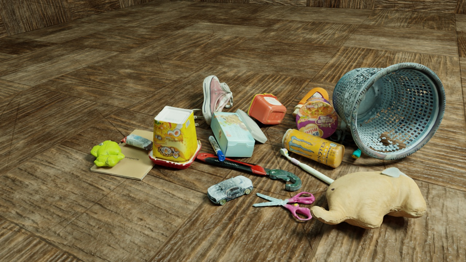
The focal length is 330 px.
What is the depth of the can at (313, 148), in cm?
82.8
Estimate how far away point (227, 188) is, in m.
0.712
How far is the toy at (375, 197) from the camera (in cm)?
64.4
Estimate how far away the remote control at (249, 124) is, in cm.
95.0
